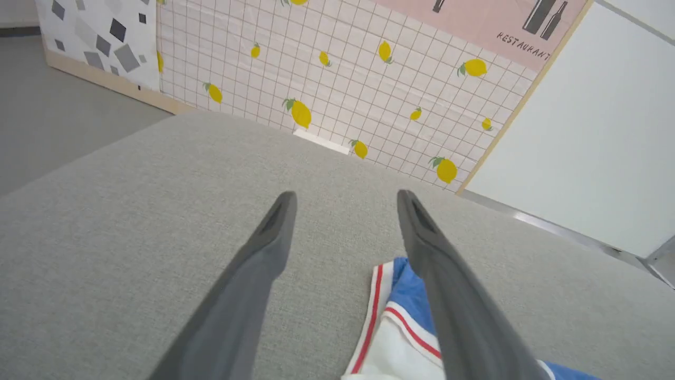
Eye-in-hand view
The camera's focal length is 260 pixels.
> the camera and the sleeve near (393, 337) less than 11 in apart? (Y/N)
Y
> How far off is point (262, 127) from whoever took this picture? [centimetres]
47.5
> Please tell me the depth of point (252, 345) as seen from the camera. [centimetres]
6.5
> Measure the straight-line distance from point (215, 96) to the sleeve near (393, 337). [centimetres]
105.5
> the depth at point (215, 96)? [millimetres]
995
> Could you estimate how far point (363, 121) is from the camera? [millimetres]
943
